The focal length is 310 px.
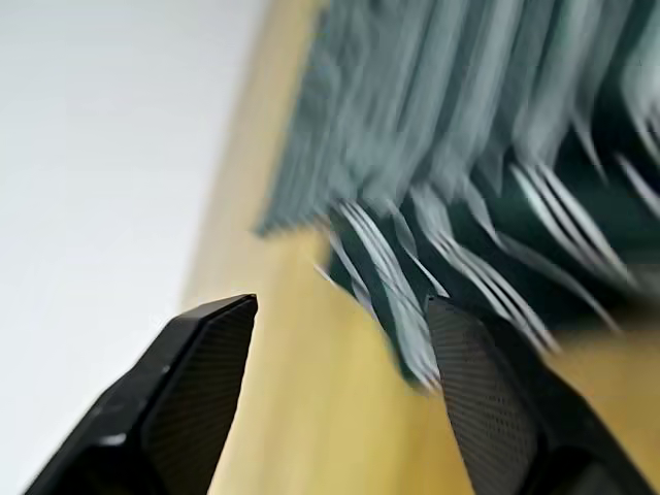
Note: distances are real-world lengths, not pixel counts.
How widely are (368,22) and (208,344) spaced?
32.0 centimetres

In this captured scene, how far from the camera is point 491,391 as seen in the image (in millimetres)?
62

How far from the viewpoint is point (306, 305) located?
0.250 meters

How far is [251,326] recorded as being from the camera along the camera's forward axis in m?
0.095

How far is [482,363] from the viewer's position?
0.066 m

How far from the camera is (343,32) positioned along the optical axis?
313 mm

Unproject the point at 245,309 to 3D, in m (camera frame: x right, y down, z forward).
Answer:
(-0.025, 0.012, 0.091)

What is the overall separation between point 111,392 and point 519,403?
7.2 centimetres

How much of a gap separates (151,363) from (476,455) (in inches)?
2.75

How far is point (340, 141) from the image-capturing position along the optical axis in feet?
0.892

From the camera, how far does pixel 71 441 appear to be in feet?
0.158

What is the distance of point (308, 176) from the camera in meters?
0.306

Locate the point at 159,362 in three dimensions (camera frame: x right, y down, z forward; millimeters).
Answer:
(-33, 18, 60)

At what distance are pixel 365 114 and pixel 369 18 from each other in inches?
4.18

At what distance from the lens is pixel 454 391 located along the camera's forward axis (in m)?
0.081

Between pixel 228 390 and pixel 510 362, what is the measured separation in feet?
0.213

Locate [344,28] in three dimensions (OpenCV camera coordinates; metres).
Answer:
(0.012, -0.240, 0.313)
